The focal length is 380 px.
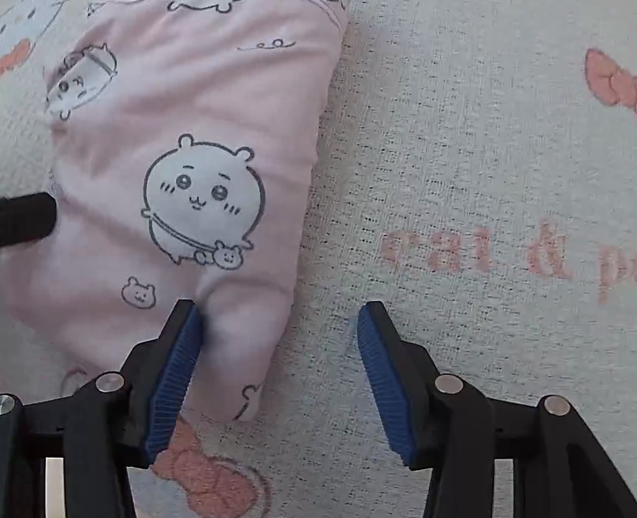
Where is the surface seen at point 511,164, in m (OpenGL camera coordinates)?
(0.087, 0.039, -0.152)

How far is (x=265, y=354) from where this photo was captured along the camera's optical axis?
5.11 inches

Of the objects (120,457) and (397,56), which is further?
(397,56)

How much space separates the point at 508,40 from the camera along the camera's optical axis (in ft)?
0.53

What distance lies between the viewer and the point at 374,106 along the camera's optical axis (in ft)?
0.54

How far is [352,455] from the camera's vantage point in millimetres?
138

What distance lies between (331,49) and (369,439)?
0.15 meters

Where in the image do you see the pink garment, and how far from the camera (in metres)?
(205, 154), 0.118 metres

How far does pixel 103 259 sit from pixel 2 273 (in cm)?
6.5

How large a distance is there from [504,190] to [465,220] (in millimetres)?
24

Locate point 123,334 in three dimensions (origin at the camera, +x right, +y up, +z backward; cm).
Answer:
(-7.5, -3.1, -13.5)

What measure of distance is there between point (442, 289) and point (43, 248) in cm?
16.5

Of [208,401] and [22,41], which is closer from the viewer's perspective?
[208,401]

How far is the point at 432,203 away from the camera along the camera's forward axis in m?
0.15

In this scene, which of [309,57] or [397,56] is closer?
[309,57]

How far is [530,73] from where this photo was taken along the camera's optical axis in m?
0.16

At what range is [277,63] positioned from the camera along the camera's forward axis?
118 millimetres

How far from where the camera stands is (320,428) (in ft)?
0.47
